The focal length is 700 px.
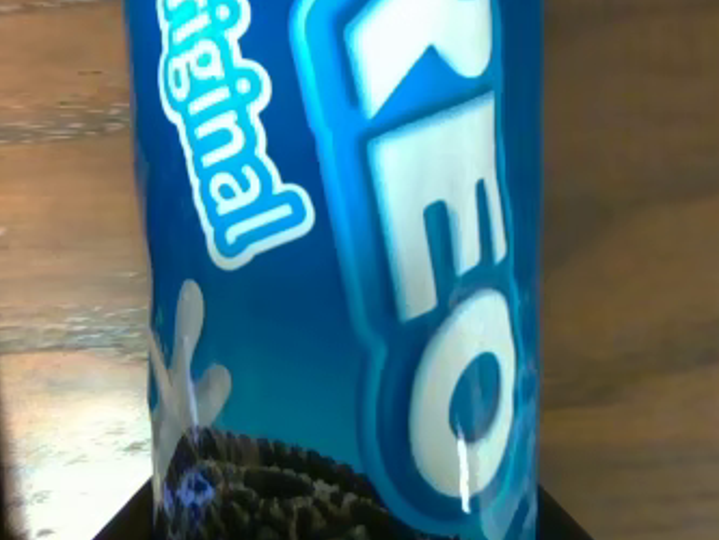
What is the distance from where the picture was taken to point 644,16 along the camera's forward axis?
0.318 feet

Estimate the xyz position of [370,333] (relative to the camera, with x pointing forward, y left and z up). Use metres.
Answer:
(0.061, -0.001, -0.005)

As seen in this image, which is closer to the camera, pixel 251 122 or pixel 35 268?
pixel 251 122

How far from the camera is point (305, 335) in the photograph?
0.061 metres

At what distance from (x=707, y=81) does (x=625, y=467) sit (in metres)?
0.056

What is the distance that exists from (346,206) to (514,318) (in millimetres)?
19

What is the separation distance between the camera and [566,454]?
10.4 centimetres

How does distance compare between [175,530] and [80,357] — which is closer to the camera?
[175,530]

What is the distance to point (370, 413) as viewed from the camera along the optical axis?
6.0 centimetres

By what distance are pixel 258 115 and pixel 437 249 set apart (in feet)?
0.064

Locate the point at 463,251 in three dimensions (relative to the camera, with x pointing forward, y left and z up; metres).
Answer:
(0.062, -0.009, 0.002)

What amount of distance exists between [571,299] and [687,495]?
3.5 cm

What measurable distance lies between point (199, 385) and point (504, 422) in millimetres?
28

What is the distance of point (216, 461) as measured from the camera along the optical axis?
2.48 inches

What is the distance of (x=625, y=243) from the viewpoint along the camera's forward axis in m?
0.101

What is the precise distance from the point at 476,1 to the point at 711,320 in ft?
0.213

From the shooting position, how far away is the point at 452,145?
62 millimetres

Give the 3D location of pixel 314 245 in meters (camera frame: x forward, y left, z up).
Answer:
(0.061, 0.004, 0.002)

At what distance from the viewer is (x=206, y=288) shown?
6.3 centimetres

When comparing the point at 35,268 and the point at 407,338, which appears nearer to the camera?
the point at 407,338

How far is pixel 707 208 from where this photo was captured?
0.100 meters
